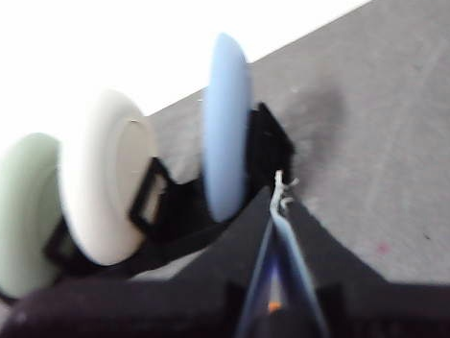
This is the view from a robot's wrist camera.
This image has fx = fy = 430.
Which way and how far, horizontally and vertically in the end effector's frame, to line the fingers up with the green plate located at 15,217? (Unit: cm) 27.5 cm left; 19.5 cm down.
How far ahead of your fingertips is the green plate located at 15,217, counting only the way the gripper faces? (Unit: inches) 10.8 in.
